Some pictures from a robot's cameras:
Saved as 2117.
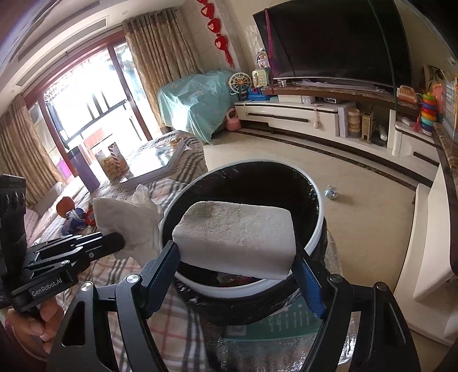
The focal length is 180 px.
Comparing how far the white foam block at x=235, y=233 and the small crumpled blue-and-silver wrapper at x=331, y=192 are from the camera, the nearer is the white foam block.
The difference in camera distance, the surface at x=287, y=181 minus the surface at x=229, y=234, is 13.1 cm.
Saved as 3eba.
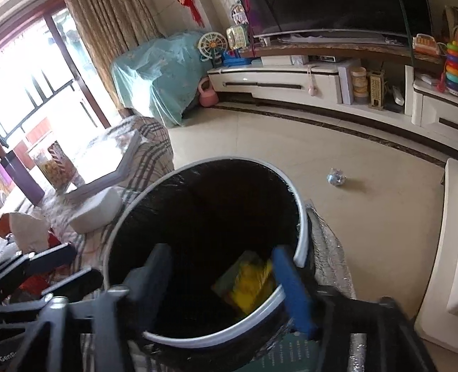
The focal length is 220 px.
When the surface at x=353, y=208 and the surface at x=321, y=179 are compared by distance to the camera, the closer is the surface at x=353, y=208.
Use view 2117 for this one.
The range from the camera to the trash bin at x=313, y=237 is 14.1 cm.
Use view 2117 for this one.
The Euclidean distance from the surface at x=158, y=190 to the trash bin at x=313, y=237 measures 29.1 cm.
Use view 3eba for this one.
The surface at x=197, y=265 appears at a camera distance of 27.9 cm.
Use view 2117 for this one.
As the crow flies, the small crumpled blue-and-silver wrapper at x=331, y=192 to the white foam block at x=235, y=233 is 84.0 cm.
